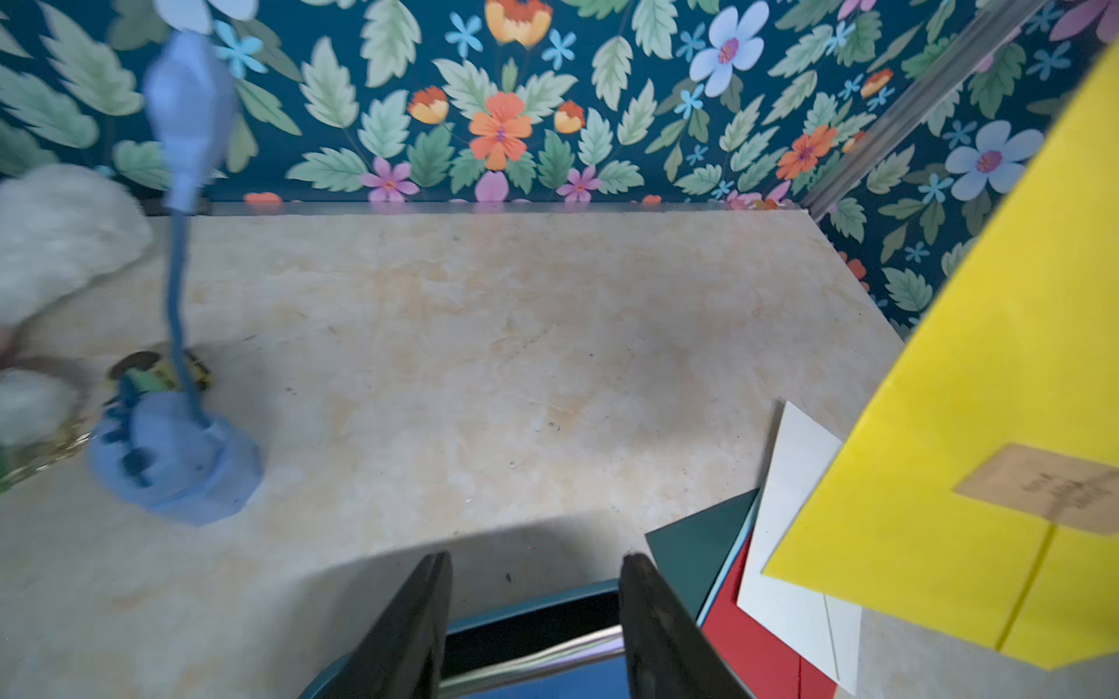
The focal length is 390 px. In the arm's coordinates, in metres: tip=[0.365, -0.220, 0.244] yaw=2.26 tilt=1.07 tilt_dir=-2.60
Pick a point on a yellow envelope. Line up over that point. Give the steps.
Yellow envelope: pixel (1004, 372)
Going straight down, the gripper lands at: (461, 609)
Gap right in the picture ≈ 0.106 m
Gap up in the picture ≈ 0.039 m
Picture right, in the arm's axes = (cos(yaw), sin(yaw)) = (cos(2.26), sin(2.26)) = (-0.636, 0.772)
Picture up, in the arm's axes = (-sin(yaw), cos(yaw)) = (-0.772, -0.636)
Move = gap right · picture right + gap up · picture up = 0.106 · (-0.636, 0.772) + 0.039 · (-0.772, -0.636) = (-0.098, 0.057) m
New position = tip + move = (0.365, -0.220) + (-0.098, 0.057) = (0.267, -0.163) m
Length of the move = √((-0.098)² + 0.057²) = 0.113 m
Lined up to begin with (within 0.02 m)? 0.113 ≥ 0.02, so no
